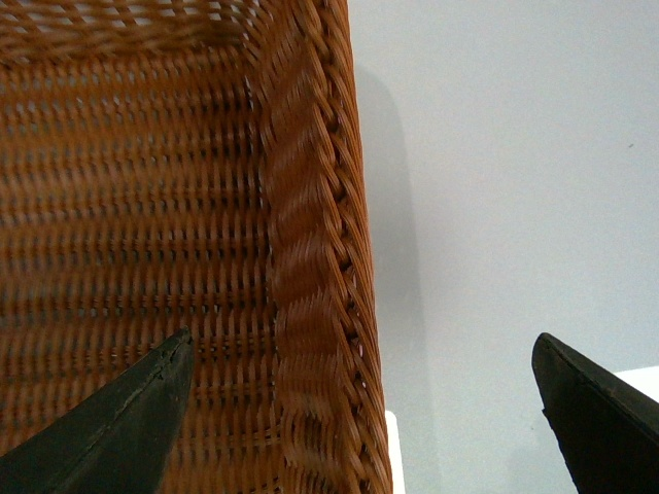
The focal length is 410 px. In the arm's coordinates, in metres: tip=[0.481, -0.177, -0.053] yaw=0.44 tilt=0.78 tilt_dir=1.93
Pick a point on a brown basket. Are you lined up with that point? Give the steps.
Brown basket: pixel (181, 187)
Where the gripper would land if lowered vertically: (356, 344)
Gap right in the image ≈ -0.066 m
Gap up in the image ≈ 0.065 m
Image right, in the arm's axes = (cos(yaw), sin(yaw)) = (cos(0.44), sin(0.44)) = (0.905, 0.426)
Image up, in the arm's axes = (-sin(yaw), cos(yaw)) = (-0.426, 0.905)
Move = gap right × image right + gap up × image up = -0.066 × (0.905, 0.426) + 0.065 × (-0.426, 0.905) = (-0.087, 0.031) m
Goal = tip + move = (0.481, -0.177) + (-0.087, 0.031) = (0.394, -0.146) m
Distance to move = √((-0.087)² + 0.031²) = 0.092 m
Lined up (within 0.02 m)? 0.092 ≥ 0.02, so no
